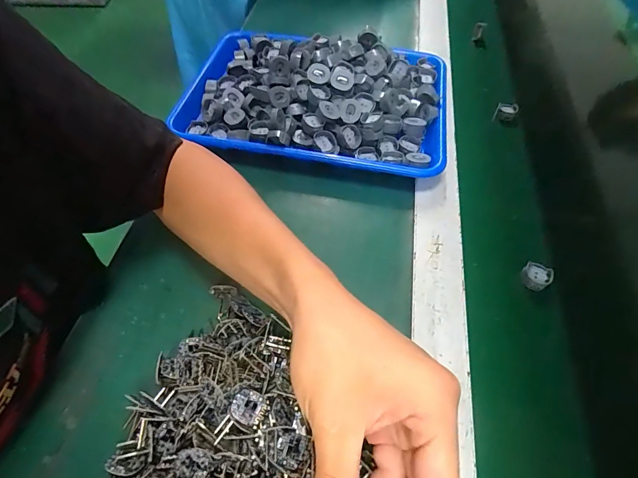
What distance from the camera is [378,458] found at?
19.5 centimetres

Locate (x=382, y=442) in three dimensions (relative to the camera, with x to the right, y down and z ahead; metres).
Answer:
(0.034, 0.108, 0.197)

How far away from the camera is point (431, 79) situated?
516mm

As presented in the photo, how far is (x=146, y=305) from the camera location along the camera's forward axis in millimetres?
344

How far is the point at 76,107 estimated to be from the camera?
0.242 m

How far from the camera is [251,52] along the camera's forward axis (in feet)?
1.787

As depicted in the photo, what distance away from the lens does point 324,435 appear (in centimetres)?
16.6

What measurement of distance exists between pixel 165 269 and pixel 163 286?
0.019 m

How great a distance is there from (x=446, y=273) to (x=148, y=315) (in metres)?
0.285

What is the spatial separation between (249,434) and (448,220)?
0.286 m

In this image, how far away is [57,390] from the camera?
0.301 metres

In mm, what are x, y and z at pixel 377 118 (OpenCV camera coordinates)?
(70, -144, 445)

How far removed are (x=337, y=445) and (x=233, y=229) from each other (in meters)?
0.157

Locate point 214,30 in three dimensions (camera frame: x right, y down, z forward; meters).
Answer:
(-0.239, -0.478, 0.851)

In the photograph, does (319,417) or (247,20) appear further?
(247,20)

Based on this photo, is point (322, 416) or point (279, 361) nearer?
point (322, 416)

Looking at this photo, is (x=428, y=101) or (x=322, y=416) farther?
(x=428, y=101)

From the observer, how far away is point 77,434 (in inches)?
11.03

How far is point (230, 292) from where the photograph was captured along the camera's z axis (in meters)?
0.342

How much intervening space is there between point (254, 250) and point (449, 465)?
159 mm

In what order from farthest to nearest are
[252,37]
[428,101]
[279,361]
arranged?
1. [252,37]
2. [428,101]
3. [279,361]

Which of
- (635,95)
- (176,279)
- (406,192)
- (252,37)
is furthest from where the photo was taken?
(635,95)
